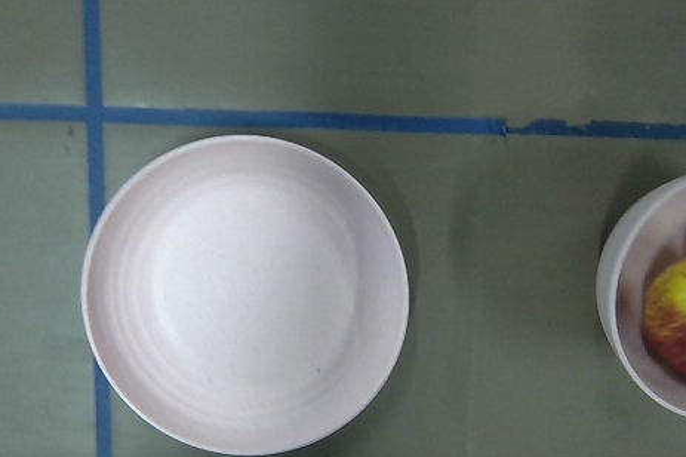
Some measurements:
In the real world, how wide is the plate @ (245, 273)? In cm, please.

I'd say 20.0 cm.

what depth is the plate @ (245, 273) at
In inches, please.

That's 17.5 in.

